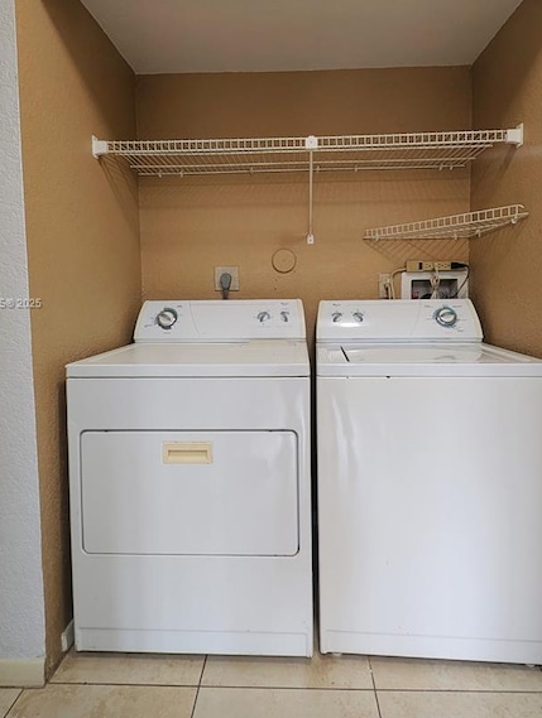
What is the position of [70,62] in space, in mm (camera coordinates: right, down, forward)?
(-642, -955, 1316)

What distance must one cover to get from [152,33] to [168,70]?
0.29m

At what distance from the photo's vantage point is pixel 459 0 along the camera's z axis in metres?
1.34

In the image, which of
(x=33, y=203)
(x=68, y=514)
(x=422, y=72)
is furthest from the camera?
(x=422, y=72)

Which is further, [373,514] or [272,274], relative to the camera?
[272,274]

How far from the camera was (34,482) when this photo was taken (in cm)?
129

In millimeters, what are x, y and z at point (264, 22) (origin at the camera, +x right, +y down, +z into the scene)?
(-22, -1234, 1463)

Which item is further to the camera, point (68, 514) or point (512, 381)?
point (68, 514)

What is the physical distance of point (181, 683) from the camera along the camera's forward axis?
135cm

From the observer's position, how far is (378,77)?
1797mm

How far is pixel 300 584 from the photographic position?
135 cm

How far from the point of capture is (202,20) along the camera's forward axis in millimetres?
1461

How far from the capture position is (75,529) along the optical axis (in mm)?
1363

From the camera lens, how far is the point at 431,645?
135cm

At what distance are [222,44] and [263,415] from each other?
1.46 metres

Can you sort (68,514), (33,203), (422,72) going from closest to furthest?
(33,203), (68,514), (422,72)

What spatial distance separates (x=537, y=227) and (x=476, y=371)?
548mm

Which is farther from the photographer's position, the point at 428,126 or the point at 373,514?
the point at 428,126

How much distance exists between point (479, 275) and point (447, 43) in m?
0.95

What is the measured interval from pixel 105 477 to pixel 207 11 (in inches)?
61.8

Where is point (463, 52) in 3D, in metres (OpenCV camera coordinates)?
(0.81, -1.29, 1.67)

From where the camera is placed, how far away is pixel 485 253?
1753 millimetres

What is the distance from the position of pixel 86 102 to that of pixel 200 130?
1.89 ft
